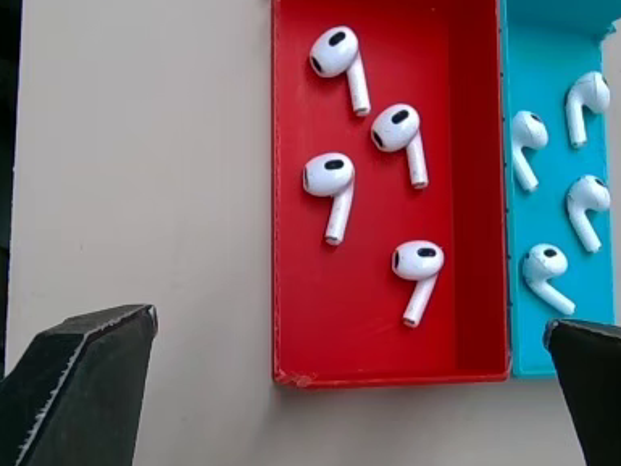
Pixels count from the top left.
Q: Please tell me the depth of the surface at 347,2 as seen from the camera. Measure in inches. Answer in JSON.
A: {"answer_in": 9.6}
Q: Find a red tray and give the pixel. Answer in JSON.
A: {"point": [294, 274]}
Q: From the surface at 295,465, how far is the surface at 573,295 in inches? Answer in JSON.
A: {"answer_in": 5.1}
